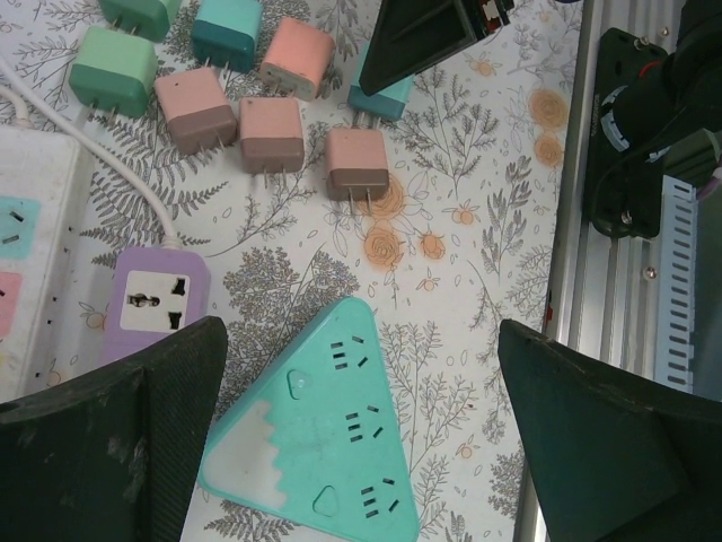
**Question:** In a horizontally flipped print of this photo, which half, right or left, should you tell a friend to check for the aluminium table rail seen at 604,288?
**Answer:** Left.

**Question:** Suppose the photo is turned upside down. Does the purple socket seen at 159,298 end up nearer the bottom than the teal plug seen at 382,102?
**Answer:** No.

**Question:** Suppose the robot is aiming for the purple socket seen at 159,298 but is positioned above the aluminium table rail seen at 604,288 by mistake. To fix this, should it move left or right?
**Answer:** Left.

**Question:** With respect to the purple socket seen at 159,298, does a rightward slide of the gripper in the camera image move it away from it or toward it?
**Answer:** Away from it.

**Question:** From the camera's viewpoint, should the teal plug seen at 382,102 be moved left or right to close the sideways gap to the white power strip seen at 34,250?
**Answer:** Left.

